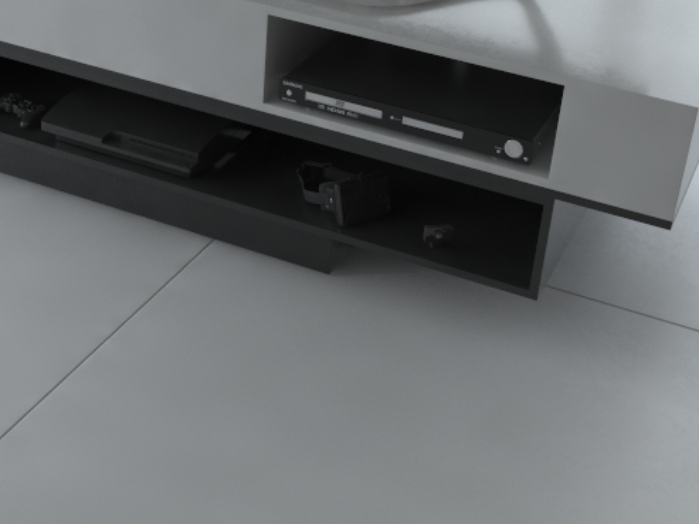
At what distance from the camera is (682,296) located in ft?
7.43

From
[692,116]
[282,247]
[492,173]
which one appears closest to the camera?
[692,116]

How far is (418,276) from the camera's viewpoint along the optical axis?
2.25 metres

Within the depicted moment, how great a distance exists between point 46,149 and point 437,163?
77 centimetres

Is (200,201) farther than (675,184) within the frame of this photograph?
Yes

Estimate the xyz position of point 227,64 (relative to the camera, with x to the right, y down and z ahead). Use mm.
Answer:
(-200, -324, 2033)

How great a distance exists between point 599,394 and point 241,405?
1.85 feet

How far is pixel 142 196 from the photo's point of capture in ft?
7.60

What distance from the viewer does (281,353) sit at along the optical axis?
6.66 ft

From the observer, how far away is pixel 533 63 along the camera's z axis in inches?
72.3

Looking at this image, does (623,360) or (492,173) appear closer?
(492,173)

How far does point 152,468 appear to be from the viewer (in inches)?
70.3

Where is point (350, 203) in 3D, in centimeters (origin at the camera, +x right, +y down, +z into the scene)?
(0, -10, 211)

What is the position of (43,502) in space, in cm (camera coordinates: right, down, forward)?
(-41, 32, 171)

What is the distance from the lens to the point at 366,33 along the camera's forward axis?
6.24 feet

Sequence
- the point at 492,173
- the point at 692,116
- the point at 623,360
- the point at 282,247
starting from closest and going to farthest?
the point at 692,116
the point at 492,173
the point at 623,360
the point at 282,247

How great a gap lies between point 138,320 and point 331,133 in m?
0.44

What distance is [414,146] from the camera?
1963 millimetres

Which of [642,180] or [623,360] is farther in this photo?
[623,360]

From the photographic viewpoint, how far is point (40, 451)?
5.89 ft

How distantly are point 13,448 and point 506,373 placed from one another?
77 cm

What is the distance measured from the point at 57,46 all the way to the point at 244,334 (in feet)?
1.99

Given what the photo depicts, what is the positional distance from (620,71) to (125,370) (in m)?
0.88
